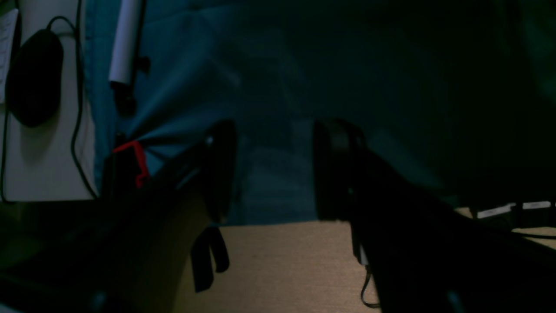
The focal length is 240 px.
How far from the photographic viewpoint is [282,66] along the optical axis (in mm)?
209

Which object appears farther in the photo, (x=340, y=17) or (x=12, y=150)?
(x=12, y=150)

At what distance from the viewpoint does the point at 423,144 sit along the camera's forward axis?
18.1 centimetres

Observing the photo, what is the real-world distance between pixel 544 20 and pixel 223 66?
25.4 centimetres

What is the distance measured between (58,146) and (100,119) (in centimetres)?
6.9

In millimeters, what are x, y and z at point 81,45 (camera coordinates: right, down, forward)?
(-223, -126, 259)

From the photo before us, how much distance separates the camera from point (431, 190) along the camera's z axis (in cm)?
17.8

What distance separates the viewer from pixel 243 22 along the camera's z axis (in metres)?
0.219

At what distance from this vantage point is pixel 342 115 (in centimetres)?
19.6

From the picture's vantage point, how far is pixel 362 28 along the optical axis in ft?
0.644

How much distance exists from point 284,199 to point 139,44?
0.704 ft

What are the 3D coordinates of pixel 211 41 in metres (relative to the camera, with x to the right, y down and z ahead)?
(-0.068, -0.112, 0.224)

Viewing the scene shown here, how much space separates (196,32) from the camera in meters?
0.228

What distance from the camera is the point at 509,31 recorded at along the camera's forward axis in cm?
17.2

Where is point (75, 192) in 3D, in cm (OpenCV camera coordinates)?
(-22.0, 3.5, 24.8)

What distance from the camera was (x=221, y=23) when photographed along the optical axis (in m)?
0.224

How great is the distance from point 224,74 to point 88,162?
0.173 meters

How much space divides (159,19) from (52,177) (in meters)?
0.208

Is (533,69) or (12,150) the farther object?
(12,150)

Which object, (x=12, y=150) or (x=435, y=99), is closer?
(x=435, y=99)

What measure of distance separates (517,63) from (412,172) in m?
0.109
